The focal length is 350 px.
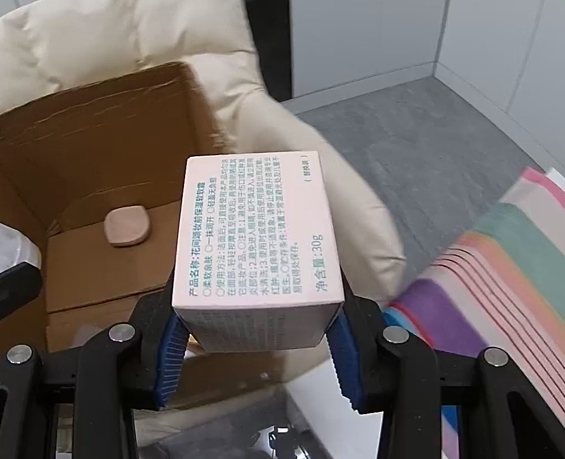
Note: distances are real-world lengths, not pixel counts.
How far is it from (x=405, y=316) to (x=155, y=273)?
298mm

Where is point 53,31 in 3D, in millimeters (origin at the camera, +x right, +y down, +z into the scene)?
(-336, -281, 372)

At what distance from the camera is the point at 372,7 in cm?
100.5

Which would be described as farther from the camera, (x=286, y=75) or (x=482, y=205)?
(x=286, y=75)

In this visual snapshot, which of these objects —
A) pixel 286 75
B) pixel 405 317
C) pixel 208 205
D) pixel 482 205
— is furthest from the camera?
pixel 286 75

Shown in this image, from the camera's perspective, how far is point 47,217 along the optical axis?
16.50 inches

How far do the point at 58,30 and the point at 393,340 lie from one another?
0.557m

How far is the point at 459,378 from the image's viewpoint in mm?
70

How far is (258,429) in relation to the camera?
0.411 meters

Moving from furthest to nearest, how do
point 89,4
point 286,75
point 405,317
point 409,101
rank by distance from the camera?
point 409,101, point 286,75, point 89,4, point 405,317

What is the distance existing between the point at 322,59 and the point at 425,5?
50.6 centimetres

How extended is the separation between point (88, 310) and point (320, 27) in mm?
1041

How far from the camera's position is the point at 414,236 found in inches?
37.19

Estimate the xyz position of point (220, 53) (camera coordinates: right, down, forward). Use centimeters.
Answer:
(-9.0, -25.8, 46.3)

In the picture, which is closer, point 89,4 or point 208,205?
point 208,205

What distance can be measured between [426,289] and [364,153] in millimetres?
834

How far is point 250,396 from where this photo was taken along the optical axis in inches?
14.43

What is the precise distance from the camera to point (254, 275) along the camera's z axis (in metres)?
0.086

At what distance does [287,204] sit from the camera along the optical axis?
9.6 cm

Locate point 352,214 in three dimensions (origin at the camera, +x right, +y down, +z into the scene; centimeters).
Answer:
(7.1, -1.4, 35.2)

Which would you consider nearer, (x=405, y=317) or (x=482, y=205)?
(x=405, y=317)

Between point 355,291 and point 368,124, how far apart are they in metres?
0.968

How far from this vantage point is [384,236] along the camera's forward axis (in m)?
0.338
